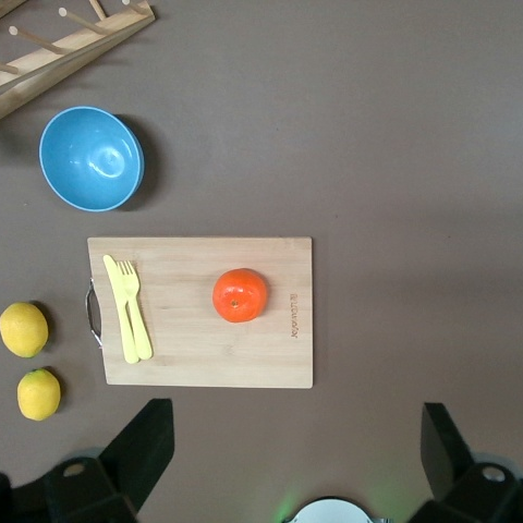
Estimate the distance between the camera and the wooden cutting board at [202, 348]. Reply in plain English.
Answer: Depth: 25.6 inches.
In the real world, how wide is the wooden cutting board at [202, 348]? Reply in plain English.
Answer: Just about 12.7 inches.
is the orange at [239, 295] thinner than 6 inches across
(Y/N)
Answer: Y
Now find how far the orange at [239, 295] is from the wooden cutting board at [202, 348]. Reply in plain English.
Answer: Estimated: 5.4 inches.
